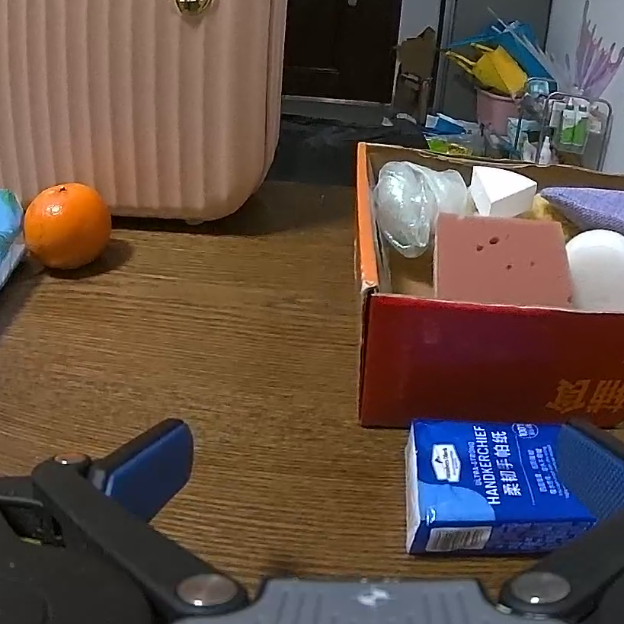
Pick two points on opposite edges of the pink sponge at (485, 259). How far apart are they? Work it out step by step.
Actual size ~ 7.0 cm
Edges: (434, 256), (567, 266)
Size in pixels = sqrt((567 - 434)**2 + (266 - 256)**2) = 133 px
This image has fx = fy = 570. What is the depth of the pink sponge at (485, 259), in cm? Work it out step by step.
Depth = focal length * actual size / size in pixels = 570 * 7.0 / 133 = 30.0 cm
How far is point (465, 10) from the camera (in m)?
2.622
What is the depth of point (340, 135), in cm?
119.8
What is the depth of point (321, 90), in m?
4.561
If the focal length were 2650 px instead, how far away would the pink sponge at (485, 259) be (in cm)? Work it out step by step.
Depth = focal length * actual size / size in pixels = 2650 * 7.0 / 133 = 139.5 cm
